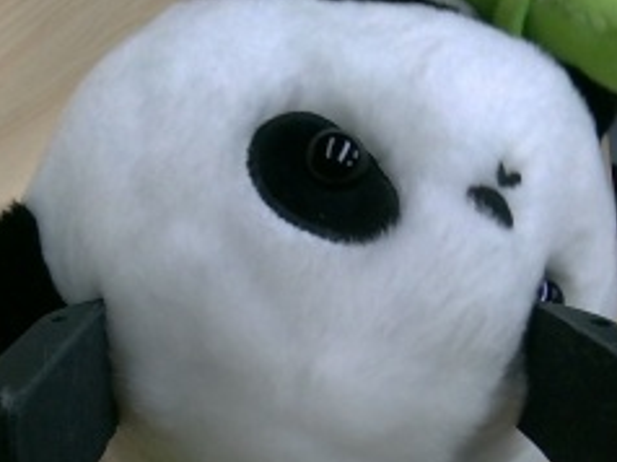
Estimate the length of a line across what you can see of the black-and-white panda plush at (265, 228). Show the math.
Physical size: about 8.4 cm
Edge pixels: (66, 120), (519, 367)
Size in pixels = sqrt((519 - 66)^2 + (367 - 120)^2) = 516 px
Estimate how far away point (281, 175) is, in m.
0.08
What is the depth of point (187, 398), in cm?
8.8
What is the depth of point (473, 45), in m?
0.10
